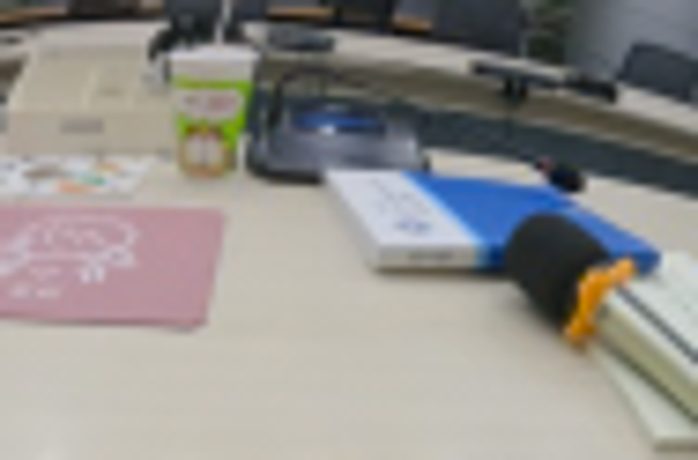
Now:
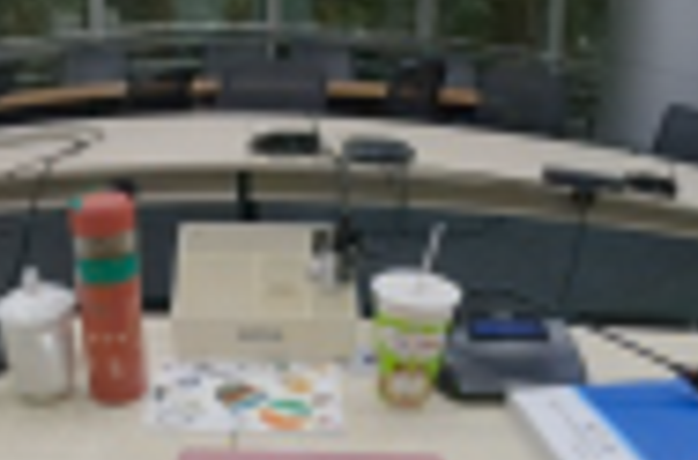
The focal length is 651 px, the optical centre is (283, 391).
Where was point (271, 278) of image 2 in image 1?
[105, 82]
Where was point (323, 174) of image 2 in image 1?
hidden
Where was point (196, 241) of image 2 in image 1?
[44, 56]
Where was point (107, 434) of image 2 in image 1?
out of view
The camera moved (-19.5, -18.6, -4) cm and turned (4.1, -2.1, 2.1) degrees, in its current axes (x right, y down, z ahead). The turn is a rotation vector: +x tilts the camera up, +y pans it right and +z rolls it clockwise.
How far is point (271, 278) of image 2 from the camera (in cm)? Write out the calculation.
Match in image 1: (105, 82)
Lens distortion: too large to triangulate
Depth ≈ 80.7 cm
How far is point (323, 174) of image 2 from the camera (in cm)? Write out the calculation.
Match in image 1: hidden, so can't triangulate
Depth ≈ 172.5 cm
